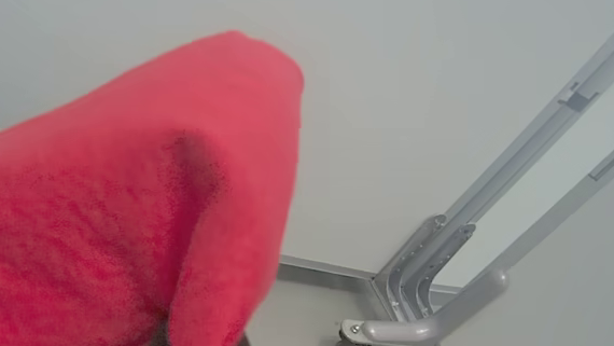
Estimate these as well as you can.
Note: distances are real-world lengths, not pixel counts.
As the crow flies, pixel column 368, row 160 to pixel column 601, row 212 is 30 centimetres.
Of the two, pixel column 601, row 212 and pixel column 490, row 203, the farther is pixel column 490, row 203.
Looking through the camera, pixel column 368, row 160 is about 83 centimetres away.
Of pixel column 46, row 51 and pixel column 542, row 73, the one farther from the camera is pixel column 542, row 73.
